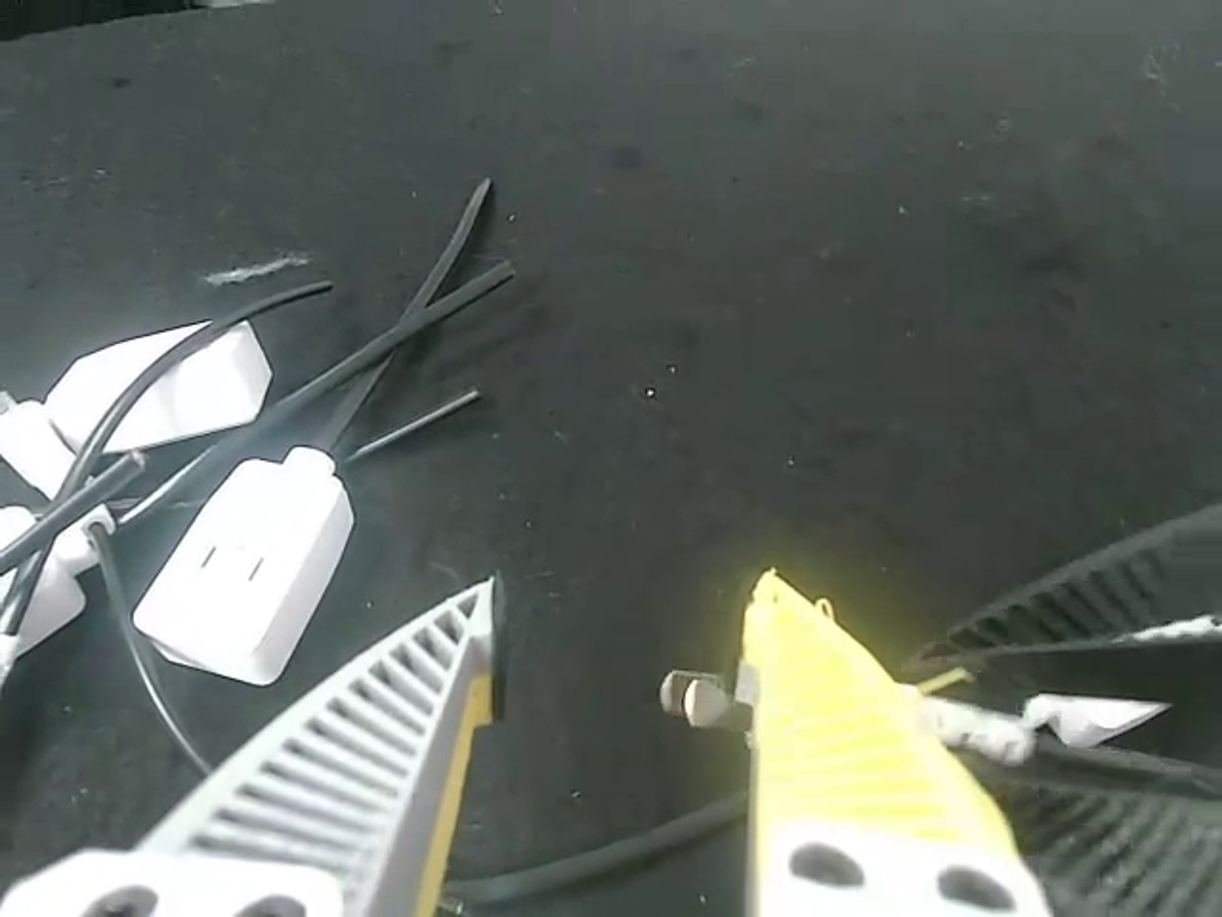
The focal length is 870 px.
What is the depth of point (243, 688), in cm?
19.8
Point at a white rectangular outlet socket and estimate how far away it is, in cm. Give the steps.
Pixel: (245, 566)
Edges: (195, 668), (309, 448)
Apparent size = sqrt((309 - 195)^2 + (668 - 448)^2) = 248 px
True size: about 5.7 cm
Depth = focal length * true size / apparent size = 870 * 5.7 / 248 = 20.0 cm
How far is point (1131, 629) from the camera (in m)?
0.114
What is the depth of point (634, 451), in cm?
23.5
